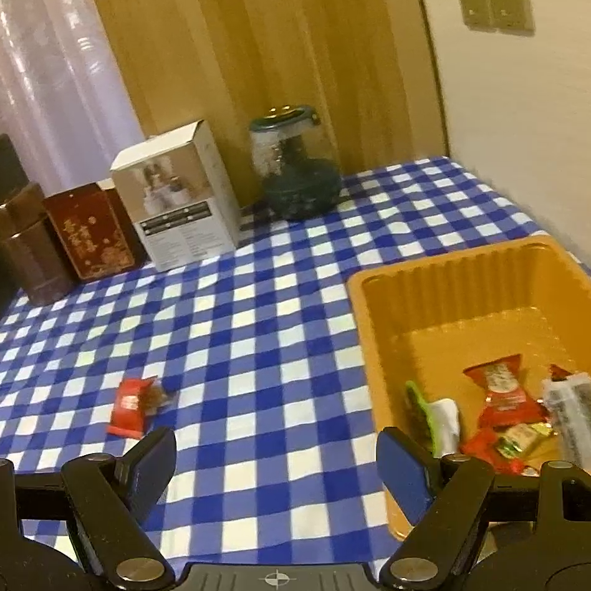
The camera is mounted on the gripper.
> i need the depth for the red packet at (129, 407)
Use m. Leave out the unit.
0.456
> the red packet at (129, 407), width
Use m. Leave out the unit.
0.047
